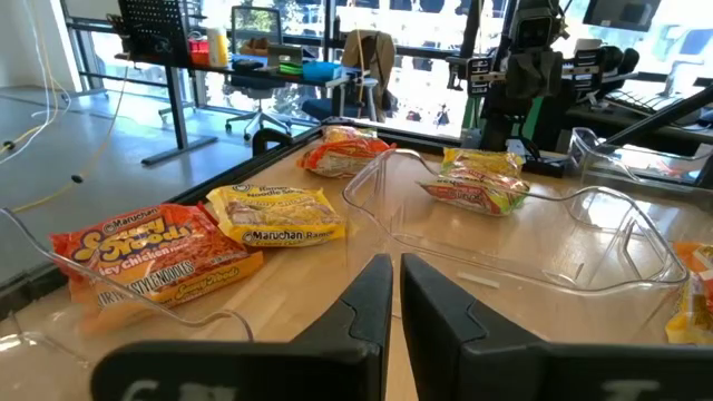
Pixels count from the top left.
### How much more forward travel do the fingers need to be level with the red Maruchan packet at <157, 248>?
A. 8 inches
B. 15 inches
A

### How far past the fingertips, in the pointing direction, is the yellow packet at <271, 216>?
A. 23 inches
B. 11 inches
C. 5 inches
B

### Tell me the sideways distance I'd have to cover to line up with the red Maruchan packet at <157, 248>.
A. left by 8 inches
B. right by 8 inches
A

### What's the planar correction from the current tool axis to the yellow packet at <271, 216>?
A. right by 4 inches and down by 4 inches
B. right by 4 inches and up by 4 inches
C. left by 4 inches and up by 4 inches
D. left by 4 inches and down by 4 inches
D

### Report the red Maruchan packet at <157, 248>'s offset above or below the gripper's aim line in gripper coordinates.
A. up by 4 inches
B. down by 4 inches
B

